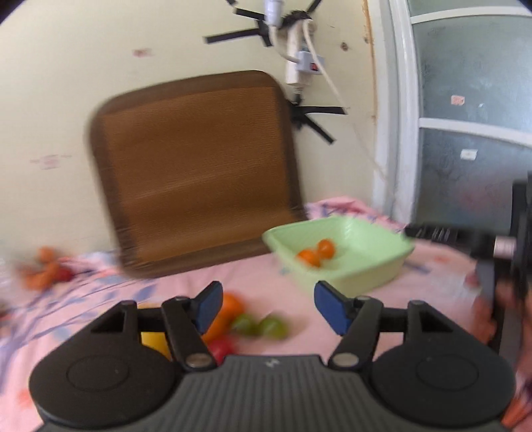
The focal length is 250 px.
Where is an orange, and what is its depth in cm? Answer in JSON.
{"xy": [307, 255], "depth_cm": 34.0}
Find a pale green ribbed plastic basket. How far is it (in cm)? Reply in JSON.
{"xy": [372, 254], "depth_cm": 38.4}
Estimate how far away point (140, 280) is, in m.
0.35
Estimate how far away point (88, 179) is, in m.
0.36
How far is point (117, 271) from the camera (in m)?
0.38
